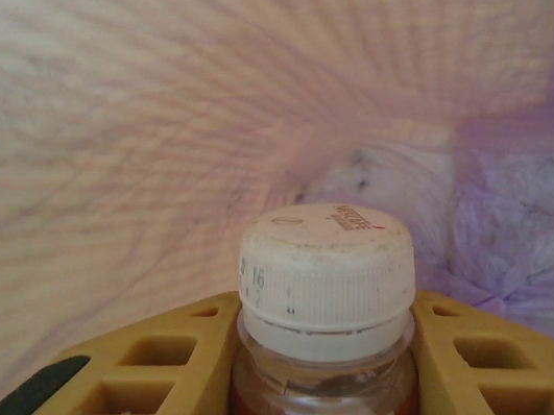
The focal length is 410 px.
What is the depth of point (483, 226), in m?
0.174
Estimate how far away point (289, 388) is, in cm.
6.7
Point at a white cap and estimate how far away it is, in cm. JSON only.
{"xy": [328, 269], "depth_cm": 6.6}
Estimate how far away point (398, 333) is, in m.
0.071
